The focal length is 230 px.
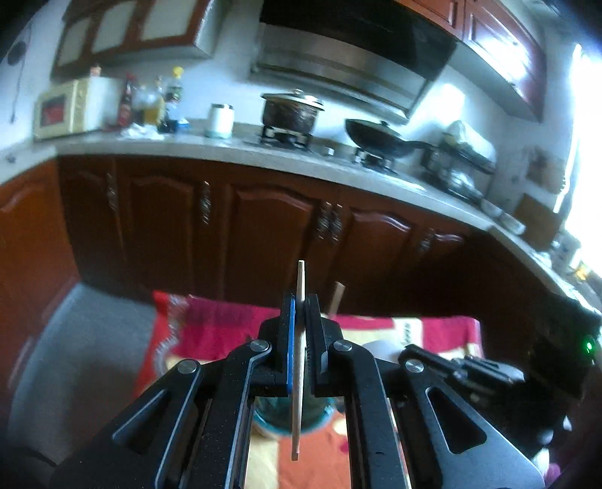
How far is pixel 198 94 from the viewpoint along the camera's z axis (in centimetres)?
95.2

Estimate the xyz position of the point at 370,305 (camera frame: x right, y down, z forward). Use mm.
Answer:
(340, 274, 1020)

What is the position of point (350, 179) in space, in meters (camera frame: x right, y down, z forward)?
(0.166, -0.206, 0.687)

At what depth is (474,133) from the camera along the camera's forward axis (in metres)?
0.923

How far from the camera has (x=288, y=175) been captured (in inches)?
27.02

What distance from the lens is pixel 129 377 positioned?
2.159 ft

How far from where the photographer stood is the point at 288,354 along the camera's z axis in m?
0.077

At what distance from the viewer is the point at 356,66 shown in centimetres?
85.9

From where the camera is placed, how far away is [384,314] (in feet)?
3.491

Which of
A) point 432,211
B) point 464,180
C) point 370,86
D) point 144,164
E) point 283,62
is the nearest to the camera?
point 144,164

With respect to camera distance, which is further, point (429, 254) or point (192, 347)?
point (429, 254)

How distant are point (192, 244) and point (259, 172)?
366mm

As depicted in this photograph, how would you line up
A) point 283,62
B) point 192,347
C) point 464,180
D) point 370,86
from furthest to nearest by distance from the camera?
point 464,180
point 370,86
point 283,62
point 192,347

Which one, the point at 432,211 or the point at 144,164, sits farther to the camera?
the point at 432,211

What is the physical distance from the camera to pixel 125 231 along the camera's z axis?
0.736 metres

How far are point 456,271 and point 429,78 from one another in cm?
98.9

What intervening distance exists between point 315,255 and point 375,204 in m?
0.285

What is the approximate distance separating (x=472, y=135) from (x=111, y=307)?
217.3cm

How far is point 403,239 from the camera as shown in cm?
84.0

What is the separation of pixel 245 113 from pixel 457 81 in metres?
1.266

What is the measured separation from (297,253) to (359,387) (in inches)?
30.84

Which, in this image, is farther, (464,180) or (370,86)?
(464,180)

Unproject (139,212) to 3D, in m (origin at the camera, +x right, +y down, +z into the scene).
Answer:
(-0.578, -0.125, 0.704)
